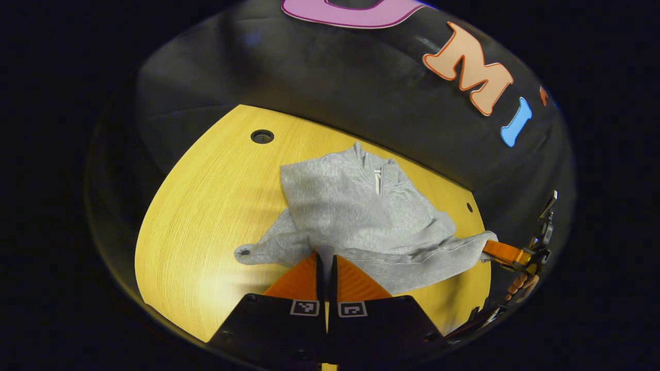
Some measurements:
In this picture, how far from the camera is point (219, 256)? Answer: 17.2 centimeters
Which is further into the scene, point (328, 90) or point (202, 179)? Answer: Point (328, 90)
I need to know if point (288, 146) is closer than 68 centimeters to the camera. Answer: Yes
